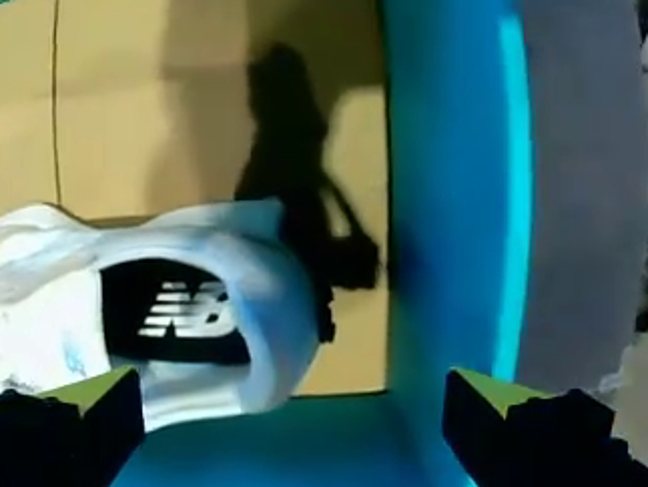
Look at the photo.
Could you figure out which of the spot at 63,331 and the spot at 45,95 is farther away?
[A] the spot at 63,331
[B] the spot at 45,95
Answer:
[B]
How much farther into the scene does the spot at 257,15 lie than the spot at 95,371?
[A] 36 millimeters
[B] 77 millimeters
Answer:
[B]
I want to know how far the spot at 610,227 is from the camera.
[A] 284 millimeters
[B] 138 millimeters
Answer:
[A]
Relative to the camera, is the spot at 169,75 nearer than the spot at 412,51?
[A] Yes
[B] No
Answer:
[B]
